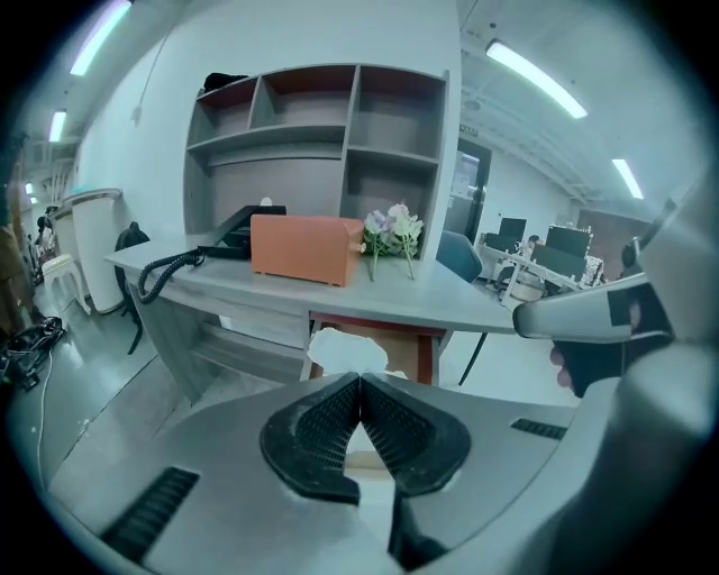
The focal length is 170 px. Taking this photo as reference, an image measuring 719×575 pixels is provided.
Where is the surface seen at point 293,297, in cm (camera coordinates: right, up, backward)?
(-7.2, -1.2, -18.2)

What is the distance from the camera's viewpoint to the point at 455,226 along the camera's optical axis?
287.5 cm

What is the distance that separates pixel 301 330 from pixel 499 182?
401.6 centimetres

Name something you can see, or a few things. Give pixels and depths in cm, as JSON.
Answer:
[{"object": "open drawer", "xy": [406, 346], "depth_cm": 29.6}]

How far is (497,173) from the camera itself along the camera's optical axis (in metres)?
2.264

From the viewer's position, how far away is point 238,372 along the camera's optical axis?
517 millimetres

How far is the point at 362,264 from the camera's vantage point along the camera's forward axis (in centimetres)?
33.7

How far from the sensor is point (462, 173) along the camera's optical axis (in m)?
2.460

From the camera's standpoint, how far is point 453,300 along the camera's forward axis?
232mm

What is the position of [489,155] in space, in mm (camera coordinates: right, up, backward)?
(2469, 2475, -2197)

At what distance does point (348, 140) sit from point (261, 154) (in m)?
0.352

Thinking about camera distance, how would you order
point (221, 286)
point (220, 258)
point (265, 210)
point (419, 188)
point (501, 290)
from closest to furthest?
point (221, 286) < point (220, 258) < point (265, 210) < point (419, 188) < point (501, 290)

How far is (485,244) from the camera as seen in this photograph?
8.568 ft

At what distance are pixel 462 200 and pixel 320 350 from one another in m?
3.628

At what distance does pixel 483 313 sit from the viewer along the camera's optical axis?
0.201 metres

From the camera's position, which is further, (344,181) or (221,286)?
(344,181)

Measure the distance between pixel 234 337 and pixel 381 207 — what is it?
0.802 meters

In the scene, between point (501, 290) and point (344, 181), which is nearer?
point (344, 181)
